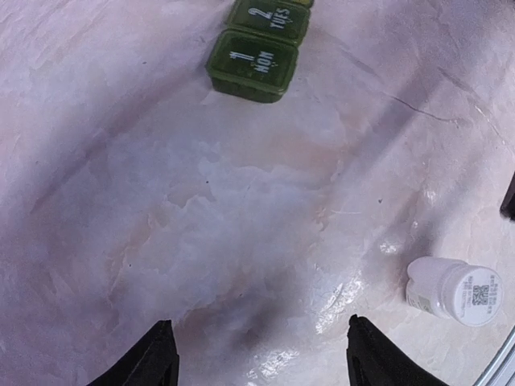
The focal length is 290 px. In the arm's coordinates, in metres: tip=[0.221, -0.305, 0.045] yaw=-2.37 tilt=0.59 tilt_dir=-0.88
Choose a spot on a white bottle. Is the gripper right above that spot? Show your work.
White bottle: at (462, 291)
Where the gripper would land: (257, 306)
Error right in the image ≈ 0.081 m
Error up in the image ≈ 0.008 m
Image right, in the arm's axes = (cos(yaw), sin(yaw)) = (cos(-2.37), sin(-2.37)) = (-0.717, -0.697)
Image up, in the arm's axes = (-sin(yaw), cos(yaw)) = (0.697, -0.717)
Move = error right × image right + error up × image up = 0.081 × (-0.717, -0.697) + 0.008 × (0.697, -0.717) = (-0.053, -0.062) m
Target = tip + move = (0.221, -0.305) + (-0.053, -0.062) = (0.168, -0.367) m
Length of the move = √((-0.053)² + (-0.062)²) = 0.082 m
Lined up (within 0.02 m)? 0.082 ≥ 0.02, so no
